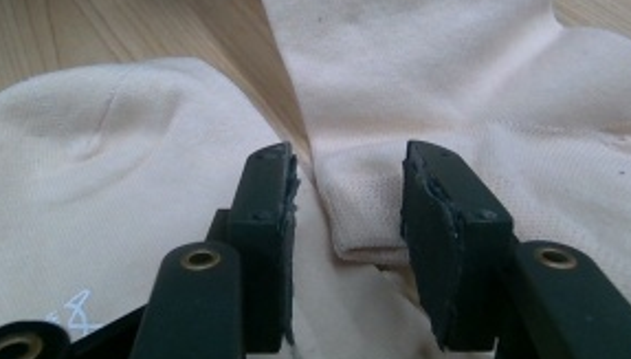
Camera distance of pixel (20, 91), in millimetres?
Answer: Depth: 122 mm.
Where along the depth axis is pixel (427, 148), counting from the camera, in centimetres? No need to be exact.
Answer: 9 cm or so.
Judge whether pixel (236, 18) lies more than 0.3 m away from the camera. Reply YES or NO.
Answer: NO.
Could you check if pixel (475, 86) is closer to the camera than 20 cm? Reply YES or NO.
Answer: YES.
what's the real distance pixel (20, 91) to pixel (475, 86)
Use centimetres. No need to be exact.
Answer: ~11 cm
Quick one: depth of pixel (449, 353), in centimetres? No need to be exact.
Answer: 10 cm or so.
